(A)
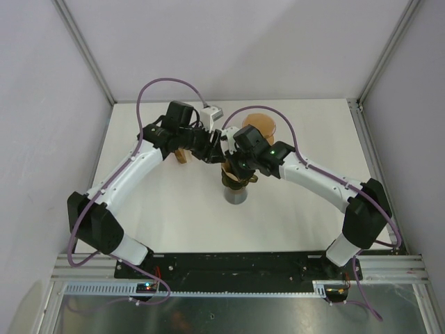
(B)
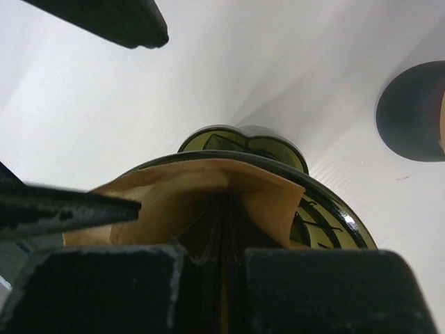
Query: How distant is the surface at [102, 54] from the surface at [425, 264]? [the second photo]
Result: Approximately 0.41 meters.
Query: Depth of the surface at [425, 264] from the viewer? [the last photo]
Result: Approximately 0.28 meters.
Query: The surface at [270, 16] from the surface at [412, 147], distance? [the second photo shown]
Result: Approximately 0.18 meters.
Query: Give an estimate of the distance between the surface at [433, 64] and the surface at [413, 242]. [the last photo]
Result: Approximately 0.17 meters.
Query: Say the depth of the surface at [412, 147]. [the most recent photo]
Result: Approximately 0.24 meters.
